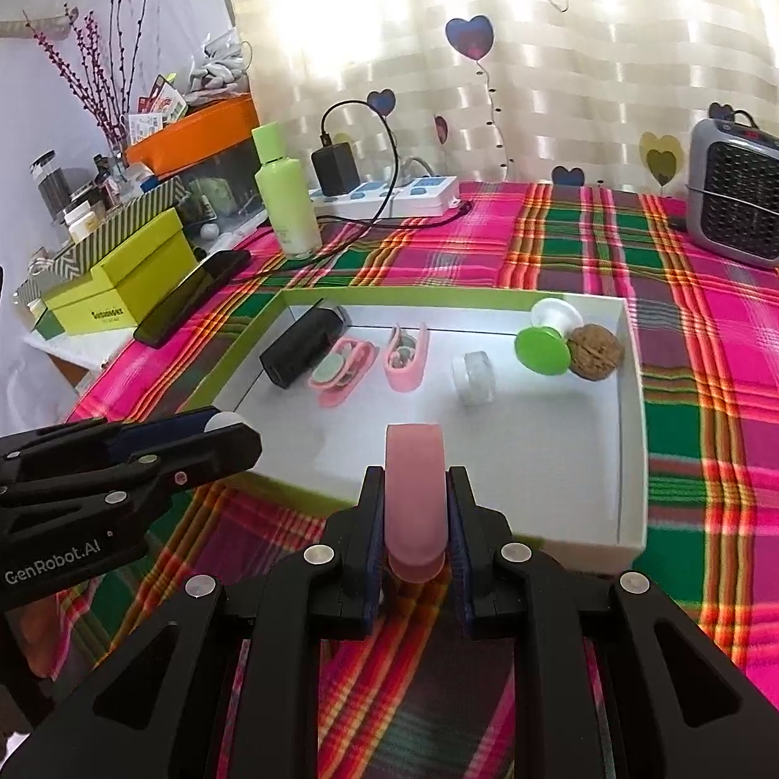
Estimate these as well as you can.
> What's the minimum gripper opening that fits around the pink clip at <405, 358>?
1.0 in
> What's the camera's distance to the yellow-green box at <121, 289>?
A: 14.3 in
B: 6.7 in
A
